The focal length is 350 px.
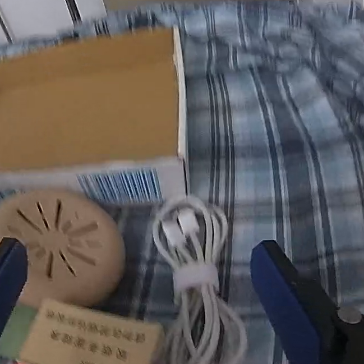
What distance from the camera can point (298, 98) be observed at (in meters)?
0.272

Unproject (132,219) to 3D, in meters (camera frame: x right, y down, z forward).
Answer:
(-0.031, 0.024, 0.219)

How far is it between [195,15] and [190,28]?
2.2 centimetres

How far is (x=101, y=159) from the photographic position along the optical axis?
257mm

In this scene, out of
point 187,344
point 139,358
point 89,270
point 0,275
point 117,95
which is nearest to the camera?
point 0,275

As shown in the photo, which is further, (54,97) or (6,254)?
(54,97)

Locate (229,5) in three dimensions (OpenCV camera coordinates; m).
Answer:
(0.059, -0.198, 0.354)

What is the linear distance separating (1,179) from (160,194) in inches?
4.09

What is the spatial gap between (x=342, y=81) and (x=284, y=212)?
0.400 ft

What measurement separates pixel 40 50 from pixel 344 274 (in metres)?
0.338

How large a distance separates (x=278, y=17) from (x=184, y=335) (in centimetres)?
31.5

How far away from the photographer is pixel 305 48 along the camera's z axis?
292mm

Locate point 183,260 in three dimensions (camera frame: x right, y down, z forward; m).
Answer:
(0.001, 0.043, 0.187)

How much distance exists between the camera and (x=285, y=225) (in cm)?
20.2

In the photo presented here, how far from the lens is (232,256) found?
0.194 m

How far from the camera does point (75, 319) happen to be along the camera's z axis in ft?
0.446

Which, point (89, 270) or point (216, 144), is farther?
point (216, 144)

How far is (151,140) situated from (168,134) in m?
0.015

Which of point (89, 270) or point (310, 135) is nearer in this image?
point (89, 270)

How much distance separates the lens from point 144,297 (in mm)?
183

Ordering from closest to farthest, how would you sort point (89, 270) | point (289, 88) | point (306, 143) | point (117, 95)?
point (89, 270) < point (306, 143) < point (289, 88) < point (117, 95)

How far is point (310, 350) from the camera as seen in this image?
72 mm

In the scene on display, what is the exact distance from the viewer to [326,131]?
9.57 inches
